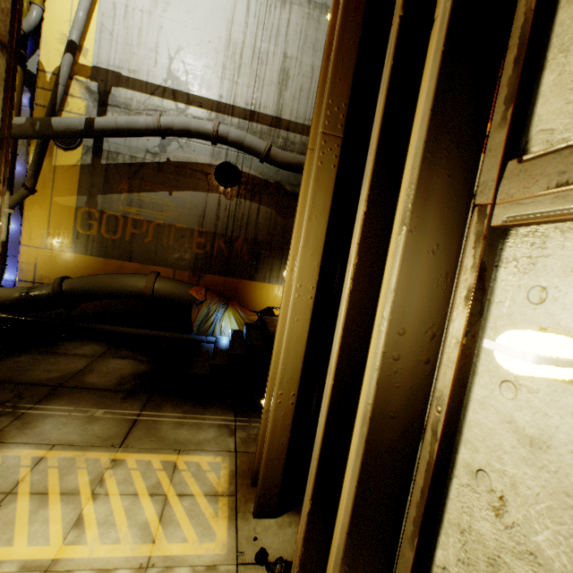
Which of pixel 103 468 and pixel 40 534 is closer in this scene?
pixel 40 534

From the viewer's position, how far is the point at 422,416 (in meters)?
1.17

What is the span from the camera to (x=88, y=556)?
2.41 metres

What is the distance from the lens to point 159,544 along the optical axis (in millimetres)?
2605

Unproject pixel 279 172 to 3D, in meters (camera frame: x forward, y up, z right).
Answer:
(9.59, 3.82, -0.22)

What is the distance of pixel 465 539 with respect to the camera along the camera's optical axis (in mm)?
911

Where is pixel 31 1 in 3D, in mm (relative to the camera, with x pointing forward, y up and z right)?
(7559, 7523, -6720)

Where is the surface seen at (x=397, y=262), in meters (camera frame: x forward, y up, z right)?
(1.10, 0.09, 0.43)

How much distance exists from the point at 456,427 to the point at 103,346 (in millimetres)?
7916

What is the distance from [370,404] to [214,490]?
310 centimetres

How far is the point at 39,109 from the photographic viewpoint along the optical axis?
8203 millimetres

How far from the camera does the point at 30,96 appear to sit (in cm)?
851

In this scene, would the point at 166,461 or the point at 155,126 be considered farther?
the point at 155,126

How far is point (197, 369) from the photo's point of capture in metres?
5.99

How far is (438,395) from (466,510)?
350mm

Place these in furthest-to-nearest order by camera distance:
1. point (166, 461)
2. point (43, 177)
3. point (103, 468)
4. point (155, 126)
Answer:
1. point (43, 177)
2. point (155, 126)
3. point (166, 461)
4. point (103, 468)

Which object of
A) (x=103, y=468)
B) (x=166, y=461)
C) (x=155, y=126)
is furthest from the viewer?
(x=155, y=126)

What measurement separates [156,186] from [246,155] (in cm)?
303

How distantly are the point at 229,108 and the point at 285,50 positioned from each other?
8.62 feet

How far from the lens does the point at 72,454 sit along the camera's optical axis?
348 centimetres

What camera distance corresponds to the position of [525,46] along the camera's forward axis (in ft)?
2.96

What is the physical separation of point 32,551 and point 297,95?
37.1ft

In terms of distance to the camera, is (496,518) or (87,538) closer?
(496,518)
